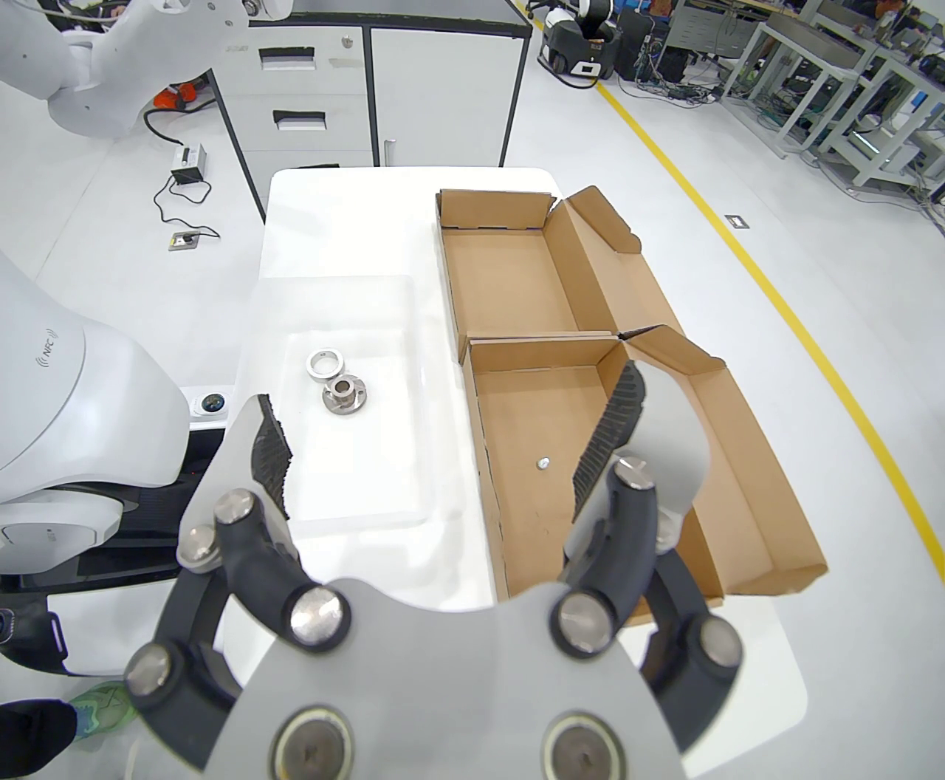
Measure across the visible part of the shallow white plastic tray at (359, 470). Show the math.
Real size ≈ 30.5 cm
Edges: (316, 278), (340, 530)
Size in the image = √((340 - 316)² + (530 - 278)²) = 253 px
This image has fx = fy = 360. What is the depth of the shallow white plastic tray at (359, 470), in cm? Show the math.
Depth = focal length × real size / size in the image = 360 × 30.5 / 253 = 43.4 cm
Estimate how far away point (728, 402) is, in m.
0.553
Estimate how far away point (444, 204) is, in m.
0.622
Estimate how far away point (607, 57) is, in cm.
288.3
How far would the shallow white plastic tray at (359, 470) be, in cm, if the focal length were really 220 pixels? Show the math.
Depth = focal length × real size / size in the image = 220 × 30.5 / 253 = 26.5 cm
